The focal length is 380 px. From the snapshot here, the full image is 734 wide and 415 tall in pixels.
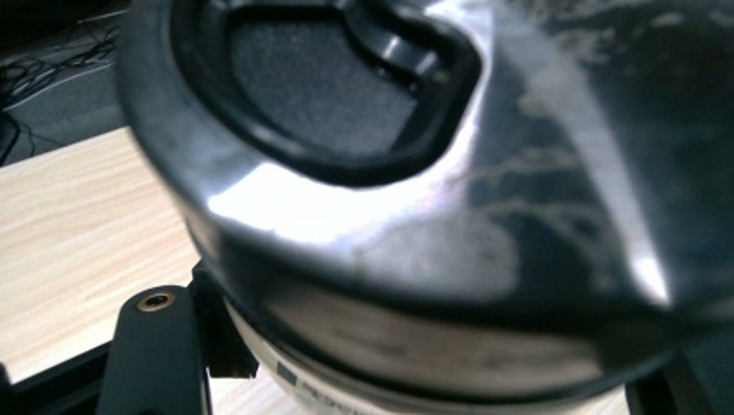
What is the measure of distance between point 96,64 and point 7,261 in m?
1.774

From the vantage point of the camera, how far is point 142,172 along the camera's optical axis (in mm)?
328

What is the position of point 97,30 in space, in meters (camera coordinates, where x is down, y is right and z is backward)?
(-0.853, -1.292, -1.786)

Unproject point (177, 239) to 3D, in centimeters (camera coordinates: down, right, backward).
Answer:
(2.5, -14.7, -29.1)

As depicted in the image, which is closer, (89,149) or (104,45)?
(89,149)

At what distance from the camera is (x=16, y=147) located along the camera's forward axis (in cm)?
128.7

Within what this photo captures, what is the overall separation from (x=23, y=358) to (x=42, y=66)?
197.1cm

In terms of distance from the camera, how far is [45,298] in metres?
0.265

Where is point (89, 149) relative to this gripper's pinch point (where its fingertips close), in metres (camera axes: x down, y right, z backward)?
(-0.062, -0.269, -0.234)

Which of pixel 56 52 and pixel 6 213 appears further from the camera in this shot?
pixel 56 52

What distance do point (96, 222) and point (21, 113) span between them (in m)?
1.609

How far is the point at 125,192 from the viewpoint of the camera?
31.5 cm

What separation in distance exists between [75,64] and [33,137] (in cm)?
50.6

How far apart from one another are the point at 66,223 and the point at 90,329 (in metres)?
0.105

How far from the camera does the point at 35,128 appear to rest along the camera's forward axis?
135.4 centimetres

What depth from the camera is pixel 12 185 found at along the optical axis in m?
0.335

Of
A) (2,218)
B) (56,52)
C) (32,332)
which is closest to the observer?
(32,332)

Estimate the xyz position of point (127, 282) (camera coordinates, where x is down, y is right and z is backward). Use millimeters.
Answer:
(54, -173, -269)

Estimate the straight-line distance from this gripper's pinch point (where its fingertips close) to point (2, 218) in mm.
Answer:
375

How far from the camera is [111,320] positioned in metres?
0.253

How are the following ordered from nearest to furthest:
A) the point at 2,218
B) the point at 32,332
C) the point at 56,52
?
1. the point at 32,332
2. the point at 2,218
3. the point at 56,52

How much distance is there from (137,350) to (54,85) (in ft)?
6.607

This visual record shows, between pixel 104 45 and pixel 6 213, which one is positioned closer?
pixel 6 213

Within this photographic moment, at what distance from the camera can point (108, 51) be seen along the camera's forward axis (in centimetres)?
171.3

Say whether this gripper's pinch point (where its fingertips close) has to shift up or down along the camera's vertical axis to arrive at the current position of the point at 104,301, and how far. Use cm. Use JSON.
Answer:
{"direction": "down", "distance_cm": 5.9}

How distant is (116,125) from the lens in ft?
4.477
